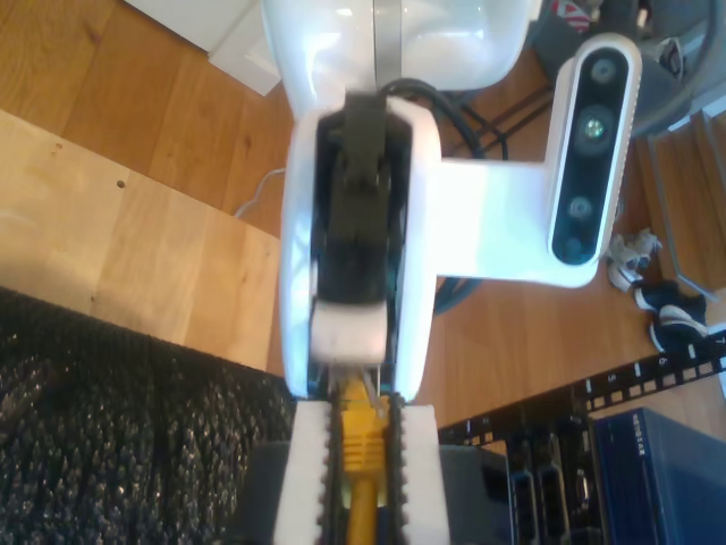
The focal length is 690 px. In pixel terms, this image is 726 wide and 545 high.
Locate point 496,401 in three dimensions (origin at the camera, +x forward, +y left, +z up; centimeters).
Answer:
(201.7, -36.4, -38.2)

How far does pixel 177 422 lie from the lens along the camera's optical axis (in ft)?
1.64

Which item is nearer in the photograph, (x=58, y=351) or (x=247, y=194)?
(x=58, y=351)

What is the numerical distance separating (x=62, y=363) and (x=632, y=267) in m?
2.79

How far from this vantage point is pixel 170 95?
1.86 meters

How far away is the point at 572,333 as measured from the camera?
2435mm

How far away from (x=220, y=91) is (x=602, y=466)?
166.3cm

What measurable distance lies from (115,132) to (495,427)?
1.35m

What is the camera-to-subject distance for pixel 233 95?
6.623 feet

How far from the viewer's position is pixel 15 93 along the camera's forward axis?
1563mm

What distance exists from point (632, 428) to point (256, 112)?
65.76 inches

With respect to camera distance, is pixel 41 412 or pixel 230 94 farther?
pixel 230 94

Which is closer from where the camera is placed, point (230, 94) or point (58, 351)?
point (58, 351)

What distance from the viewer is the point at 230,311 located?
0.77 metres

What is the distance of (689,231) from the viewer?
10.457 feet

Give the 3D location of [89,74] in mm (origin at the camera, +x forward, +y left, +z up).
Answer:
(1712, 694, 481)

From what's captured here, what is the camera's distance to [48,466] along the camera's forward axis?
1.424 ft
